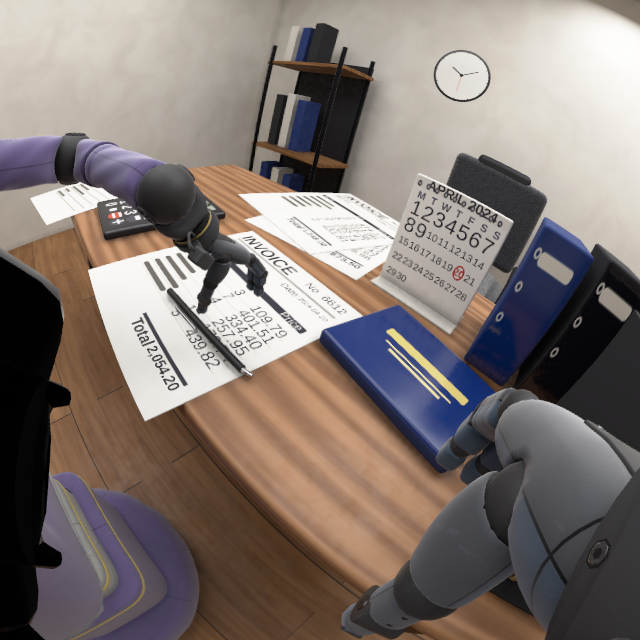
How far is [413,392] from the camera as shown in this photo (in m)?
0.505

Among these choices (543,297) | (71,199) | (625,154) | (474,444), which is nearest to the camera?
(474,444)

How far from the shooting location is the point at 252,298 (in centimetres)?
65.4

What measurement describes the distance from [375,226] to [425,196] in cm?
51.2

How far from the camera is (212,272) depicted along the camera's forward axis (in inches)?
15.69

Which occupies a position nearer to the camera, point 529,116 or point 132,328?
point 132,328

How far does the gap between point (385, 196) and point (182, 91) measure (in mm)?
2113

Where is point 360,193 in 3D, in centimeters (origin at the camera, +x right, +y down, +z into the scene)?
(34.7, -108.3, 247.1)

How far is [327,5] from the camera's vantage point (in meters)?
1.773

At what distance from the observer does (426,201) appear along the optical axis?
2.245 ft

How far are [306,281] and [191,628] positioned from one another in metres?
1.138

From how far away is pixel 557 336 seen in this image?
49.9 cm

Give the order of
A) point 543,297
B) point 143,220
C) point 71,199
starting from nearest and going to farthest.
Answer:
point 543,297 → point 143,220 → point 71,199

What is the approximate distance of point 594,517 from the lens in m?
0.026

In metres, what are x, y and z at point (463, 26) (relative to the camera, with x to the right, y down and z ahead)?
(1.018, -2.083, 1.296)

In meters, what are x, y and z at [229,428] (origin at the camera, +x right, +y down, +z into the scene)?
(-0.132, 0.158, 0.416)

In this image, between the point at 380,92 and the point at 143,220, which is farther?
the point at 380,92

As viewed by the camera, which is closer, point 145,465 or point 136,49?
point 145,465

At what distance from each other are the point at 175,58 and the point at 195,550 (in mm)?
3343

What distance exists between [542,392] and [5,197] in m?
3.304

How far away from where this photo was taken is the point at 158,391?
16.70 inches

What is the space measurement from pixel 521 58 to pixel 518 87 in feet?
0.767

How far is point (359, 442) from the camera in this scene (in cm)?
44.8
